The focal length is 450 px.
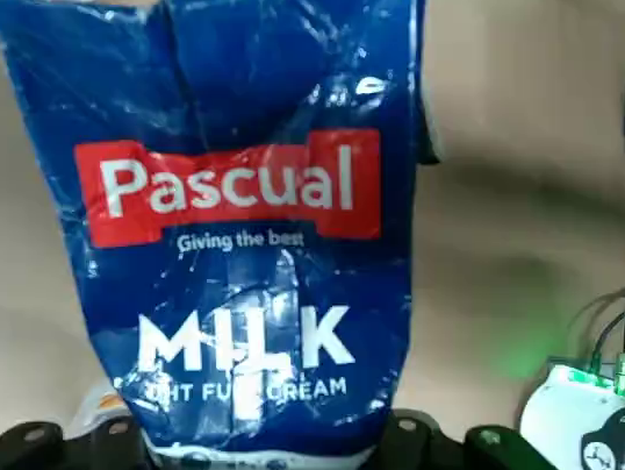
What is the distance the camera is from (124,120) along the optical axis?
0.08 meters

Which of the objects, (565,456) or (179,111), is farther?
(565,456)

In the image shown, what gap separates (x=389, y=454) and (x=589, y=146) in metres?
0.85

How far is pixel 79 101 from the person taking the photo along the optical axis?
0.245 feet

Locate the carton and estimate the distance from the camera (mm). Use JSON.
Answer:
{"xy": [246, 215], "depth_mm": 82}

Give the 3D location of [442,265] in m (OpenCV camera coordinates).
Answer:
(0.182, 0.043, 0.635)

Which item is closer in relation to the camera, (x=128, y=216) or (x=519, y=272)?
(x=128, y=216)

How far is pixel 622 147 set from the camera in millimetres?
801

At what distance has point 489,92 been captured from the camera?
71.1 centimetres

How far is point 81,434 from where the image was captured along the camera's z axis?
318mm

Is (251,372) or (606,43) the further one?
(606,43)

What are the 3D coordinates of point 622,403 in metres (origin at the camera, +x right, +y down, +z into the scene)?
(0.422, 0.229, 0.614)

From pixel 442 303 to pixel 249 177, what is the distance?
58.9cm

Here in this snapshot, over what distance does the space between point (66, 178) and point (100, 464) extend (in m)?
0.06

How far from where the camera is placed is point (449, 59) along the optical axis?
2.271 ft

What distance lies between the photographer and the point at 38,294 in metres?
0.46

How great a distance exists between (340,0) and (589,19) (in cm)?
96.5

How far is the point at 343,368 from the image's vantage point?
0.08 m
